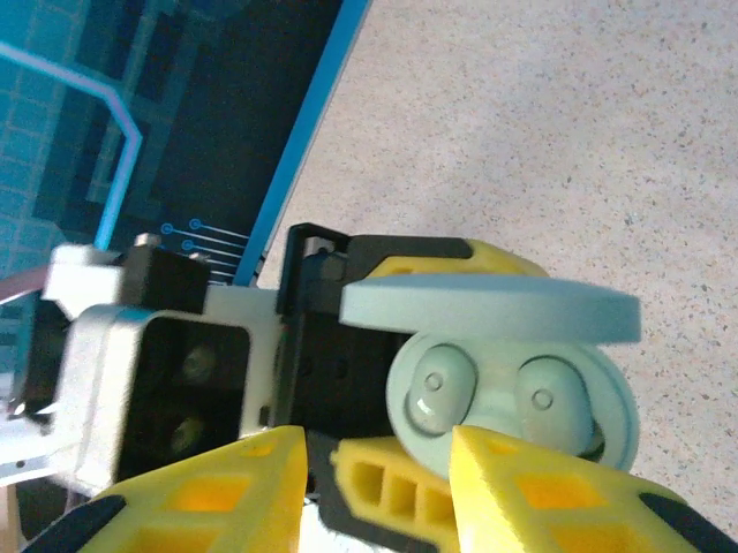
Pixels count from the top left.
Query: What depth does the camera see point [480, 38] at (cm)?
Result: 48.6 centimeters.
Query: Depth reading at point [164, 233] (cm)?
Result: 69.3 centimeters.
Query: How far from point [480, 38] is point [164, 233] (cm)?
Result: 51.9 centimeters.
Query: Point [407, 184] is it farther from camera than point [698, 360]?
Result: Yes.
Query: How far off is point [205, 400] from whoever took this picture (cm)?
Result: 11.5 centimeters.
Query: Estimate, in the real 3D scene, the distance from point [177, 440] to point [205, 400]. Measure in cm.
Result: 1.2 centimeters.
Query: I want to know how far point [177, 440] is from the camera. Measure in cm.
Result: 10.7 centimeters.
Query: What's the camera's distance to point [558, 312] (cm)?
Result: 6.9 centimeters.
